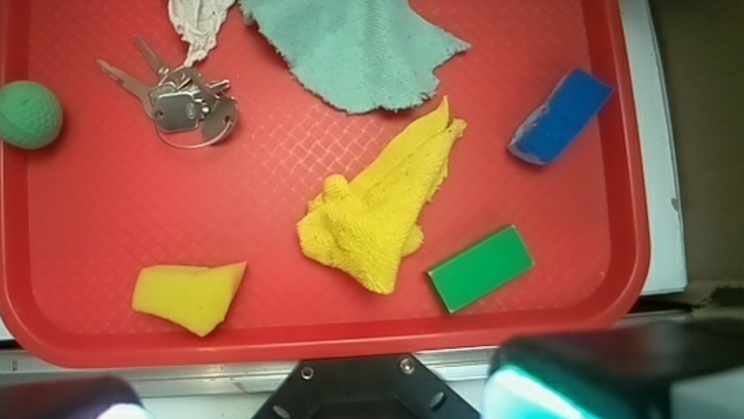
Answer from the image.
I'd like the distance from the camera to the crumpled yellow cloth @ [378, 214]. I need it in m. 0.271 metres
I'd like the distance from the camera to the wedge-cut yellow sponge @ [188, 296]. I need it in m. 0.266 metres
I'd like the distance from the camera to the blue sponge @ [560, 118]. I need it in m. 0.272 metres
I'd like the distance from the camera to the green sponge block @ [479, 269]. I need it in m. 0.272 metres
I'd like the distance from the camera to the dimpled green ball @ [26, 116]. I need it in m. 0.258 metres
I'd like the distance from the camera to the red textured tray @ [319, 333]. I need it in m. 0.274 metres
